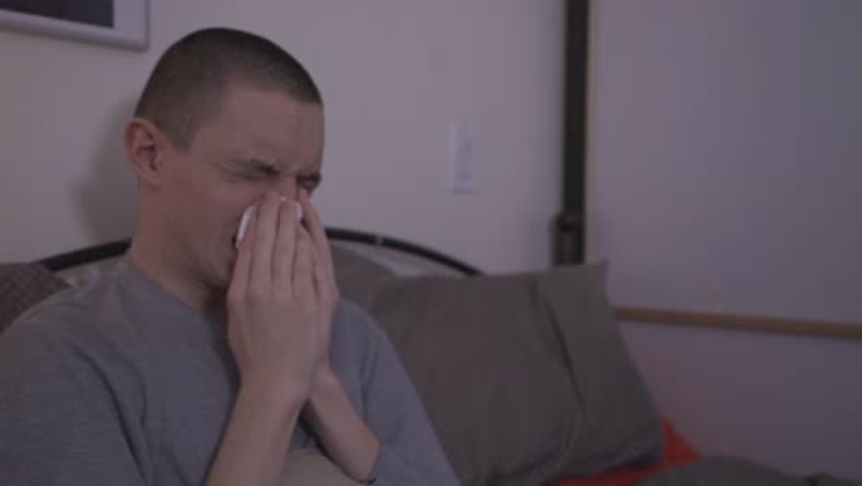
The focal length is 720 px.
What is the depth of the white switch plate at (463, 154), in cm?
181.5
